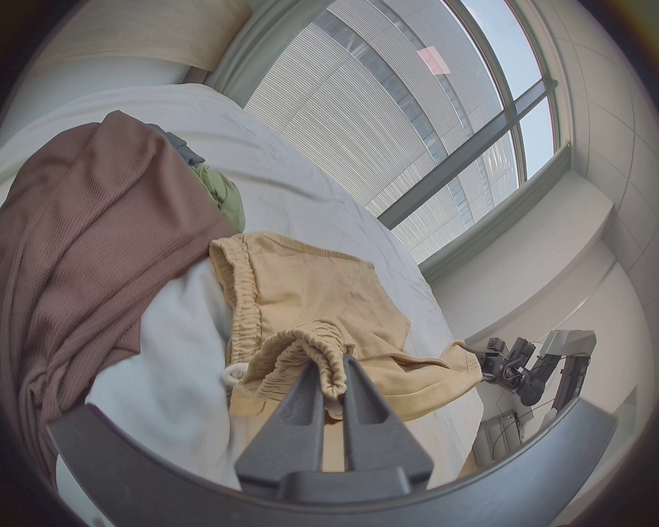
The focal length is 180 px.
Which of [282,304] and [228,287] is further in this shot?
[282,304]

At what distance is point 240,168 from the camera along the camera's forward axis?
0.343 metres

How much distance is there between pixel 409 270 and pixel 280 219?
0.908 metres

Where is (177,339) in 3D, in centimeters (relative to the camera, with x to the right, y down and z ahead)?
(-11.0, 5.4, 9.8)

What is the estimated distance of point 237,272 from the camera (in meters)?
0.145

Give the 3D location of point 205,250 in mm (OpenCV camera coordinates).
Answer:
(-117, -13, 146)

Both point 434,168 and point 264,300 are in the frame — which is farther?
point 434,168

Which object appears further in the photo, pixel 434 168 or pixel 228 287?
pixel 434 168

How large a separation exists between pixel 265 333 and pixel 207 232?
115 millimetres

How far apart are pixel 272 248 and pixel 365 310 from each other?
23.5 centimetres

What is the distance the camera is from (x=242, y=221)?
0.237 metres

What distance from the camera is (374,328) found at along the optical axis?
33.4 cm

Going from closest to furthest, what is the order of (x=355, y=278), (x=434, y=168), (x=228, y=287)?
(x=228, y=287) < (x=355, y=278) < (x=434, y=168)

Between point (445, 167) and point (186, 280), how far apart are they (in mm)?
1649

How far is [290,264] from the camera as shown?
0.815 ft

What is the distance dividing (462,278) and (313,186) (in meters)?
1.913

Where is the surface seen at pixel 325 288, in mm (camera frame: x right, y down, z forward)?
(-6, 40, 301)

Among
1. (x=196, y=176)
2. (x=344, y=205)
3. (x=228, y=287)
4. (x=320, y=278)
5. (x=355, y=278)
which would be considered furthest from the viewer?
(x=344, y=205)

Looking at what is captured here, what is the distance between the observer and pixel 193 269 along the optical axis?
5.27 inches

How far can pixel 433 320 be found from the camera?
784mm

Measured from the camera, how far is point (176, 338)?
3.85 inches

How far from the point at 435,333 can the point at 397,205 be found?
108.4 centimetres

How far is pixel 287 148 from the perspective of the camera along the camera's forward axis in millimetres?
720
